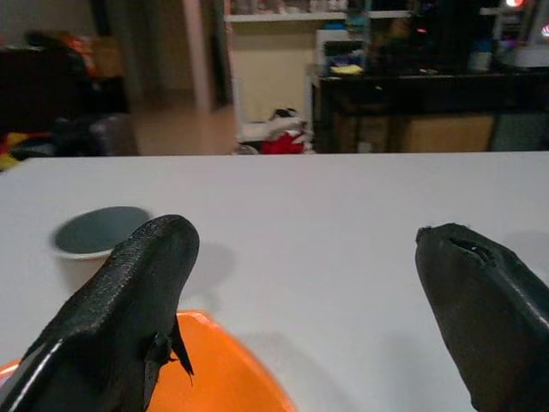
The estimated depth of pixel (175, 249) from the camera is 7.9cm.
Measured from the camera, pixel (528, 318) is 6.2cm away.
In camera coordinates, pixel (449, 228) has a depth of 8.7cm.
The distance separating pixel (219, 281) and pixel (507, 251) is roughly 31.1cm.
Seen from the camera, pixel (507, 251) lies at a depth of 7.3cm.
